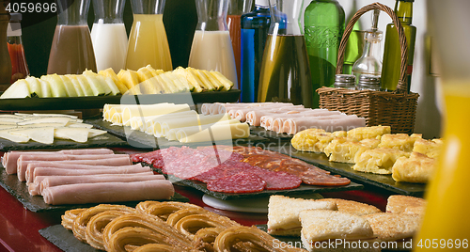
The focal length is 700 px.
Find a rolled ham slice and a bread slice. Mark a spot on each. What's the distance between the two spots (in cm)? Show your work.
Rolled ham slice: at (108, 192), depth ≈ 85.4 cm
Bread slice: at (290, 213), depth ≈ 78.7 cm
Offset across the image ≈ 21.7 cm
Depth offset = 85.4 - 78.7 = 6.7 cm
Total distance = √(offset across the image² + depth offset²) = √(21.7² + 6.7²) = 22.7 cm
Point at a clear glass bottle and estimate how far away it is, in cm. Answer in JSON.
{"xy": [369, 52], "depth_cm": 131.2}
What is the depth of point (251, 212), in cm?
86.0
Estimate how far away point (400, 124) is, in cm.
122.7
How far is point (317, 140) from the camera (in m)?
1.082
